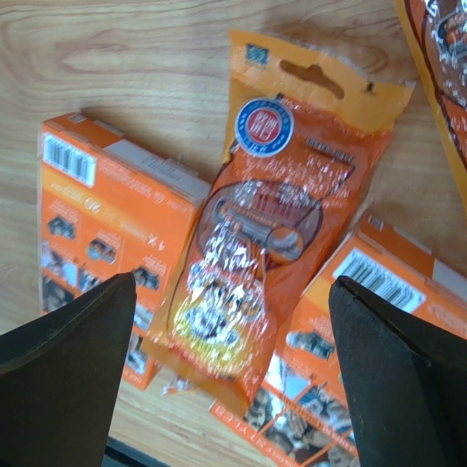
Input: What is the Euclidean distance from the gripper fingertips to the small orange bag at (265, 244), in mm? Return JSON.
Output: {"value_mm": 45}
